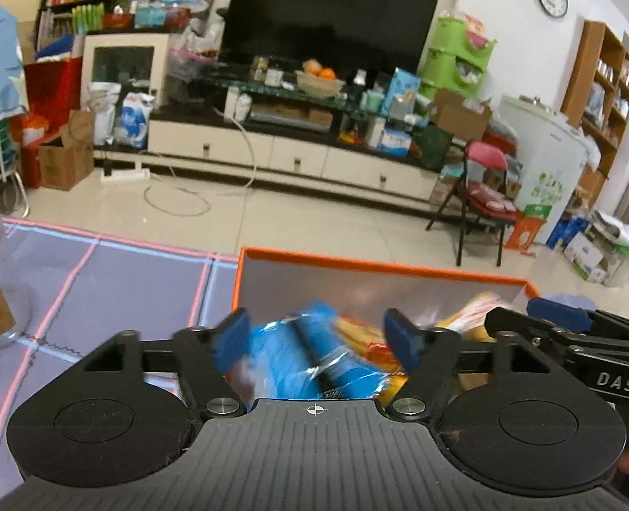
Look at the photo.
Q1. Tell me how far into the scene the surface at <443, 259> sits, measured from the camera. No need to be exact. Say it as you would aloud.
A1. one hundred thirty-one centimetres

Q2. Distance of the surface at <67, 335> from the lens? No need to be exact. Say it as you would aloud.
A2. twenty-one centimetres

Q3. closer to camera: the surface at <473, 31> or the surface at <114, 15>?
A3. the surface at <114, 15>

